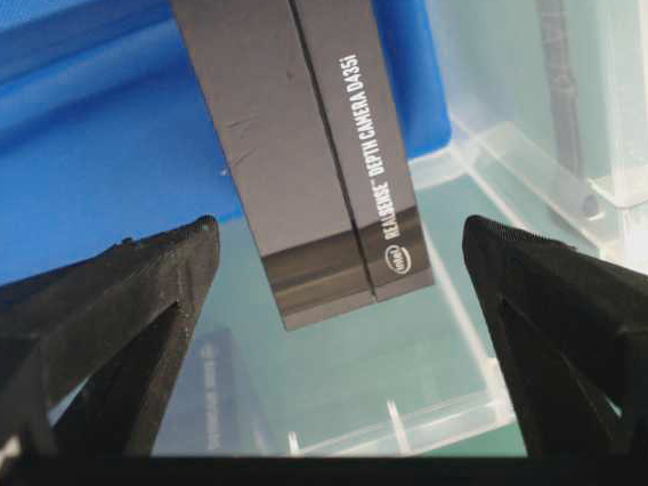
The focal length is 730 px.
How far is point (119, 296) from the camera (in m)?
0.114
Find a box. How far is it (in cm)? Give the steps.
Pixel: (308, 132)
Edge pixels: (218, 135), (389, 81)
Apparent size = sqrt((389 - 218)^2 + (135 - 81)^2) = 179 px
Physical size: about 5.2 cm
Depth = focal length * physical size / apparent size = 730 * 5.2 / 179 = 21.2 cm
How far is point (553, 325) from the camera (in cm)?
11.1
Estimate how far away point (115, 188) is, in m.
0.307
